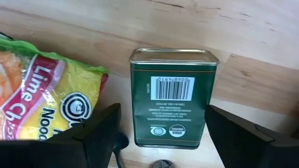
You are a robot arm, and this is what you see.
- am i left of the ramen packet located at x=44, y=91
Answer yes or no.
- No
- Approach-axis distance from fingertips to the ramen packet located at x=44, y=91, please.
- Still 0.4 in.
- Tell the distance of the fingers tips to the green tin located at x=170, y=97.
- Around 0.4 in to the green tin located at x=170, y=97.
